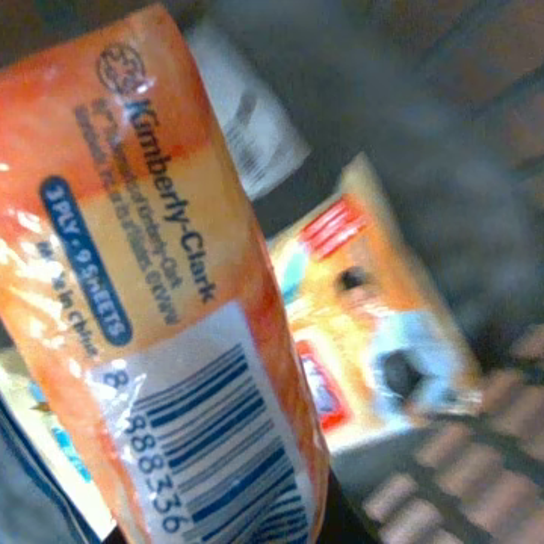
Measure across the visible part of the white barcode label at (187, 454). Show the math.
Real span ≈ 2.2 cm
Edges: (132, 477), (283, 416)
Span in pixels = √((283 - 132)² + (477 - 416)²) = 163 px
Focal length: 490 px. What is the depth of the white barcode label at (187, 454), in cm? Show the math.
Depth = focal length · real span / span in pixels = 490 · 2.2 / 163 = 6.6 cm
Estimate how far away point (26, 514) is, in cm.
26.2
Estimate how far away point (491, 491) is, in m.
0.21
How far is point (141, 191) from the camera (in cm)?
5.9
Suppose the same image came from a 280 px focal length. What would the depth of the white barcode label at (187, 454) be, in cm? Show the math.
Depth = focal length · real span / span in pixels = 280 · 2.2 / 163 = 3.8 cm
